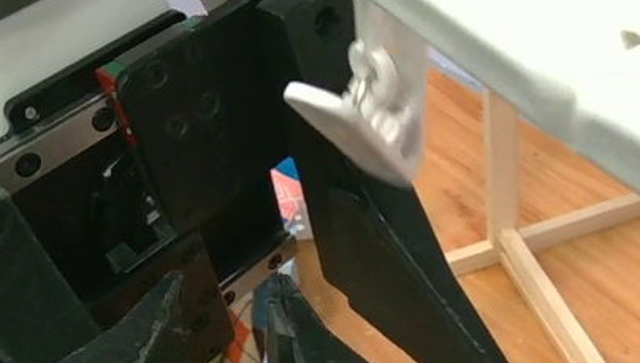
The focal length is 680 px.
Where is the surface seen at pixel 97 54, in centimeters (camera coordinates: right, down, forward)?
(-5.3, -3.0, 15.8)

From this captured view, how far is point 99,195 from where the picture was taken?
16.9cm

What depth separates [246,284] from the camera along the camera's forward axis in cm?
21.3

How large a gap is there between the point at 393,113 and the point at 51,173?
0.264 feet

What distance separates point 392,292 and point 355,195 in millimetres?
31

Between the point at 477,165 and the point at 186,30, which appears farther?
the point at 477,165

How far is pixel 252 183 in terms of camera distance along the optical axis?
18.8 cm

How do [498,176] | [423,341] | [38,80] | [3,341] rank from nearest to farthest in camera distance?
[3,341] → [38,80] → [423,341] → [498,176]

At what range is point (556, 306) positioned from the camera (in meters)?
0.548

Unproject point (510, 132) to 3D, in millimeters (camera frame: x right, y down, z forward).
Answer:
(145, -37, 540)

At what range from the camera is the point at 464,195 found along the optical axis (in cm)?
70.8

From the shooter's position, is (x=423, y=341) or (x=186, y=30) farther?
(x=423, y=341)

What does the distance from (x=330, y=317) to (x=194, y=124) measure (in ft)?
1.596

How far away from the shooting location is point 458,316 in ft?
0.566

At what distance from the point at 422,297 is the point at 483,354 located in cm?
2.0

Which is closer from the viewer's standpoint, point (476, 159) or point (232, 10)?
point (232, 10)

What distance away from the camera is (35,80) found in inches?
6.04

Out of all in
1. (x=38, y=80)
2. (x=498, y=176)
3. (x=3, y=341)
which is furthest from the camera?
(x=498, y=176)

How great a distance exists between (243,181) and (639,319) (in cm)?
49.2

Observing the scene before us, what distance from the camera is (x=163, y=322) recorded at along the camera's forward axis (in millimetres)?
110

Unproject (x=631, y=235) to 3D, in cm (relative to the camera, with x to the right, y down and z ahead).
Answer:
(27.8, 4.9, 63.6)

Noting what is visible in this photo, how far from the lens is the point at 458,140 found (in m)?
0.771

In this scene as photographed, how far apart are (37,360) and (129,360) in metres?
0.055
